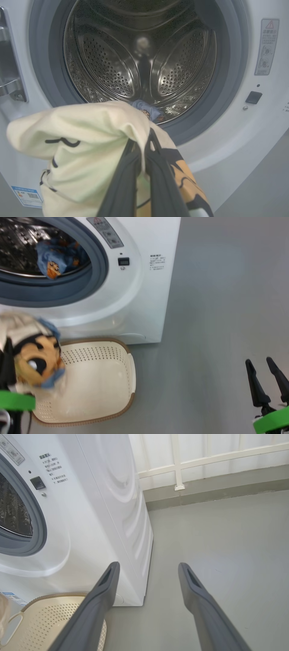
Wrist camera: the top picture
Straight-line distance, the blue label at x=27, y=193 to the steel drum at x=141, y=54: 51.2 centimeters.
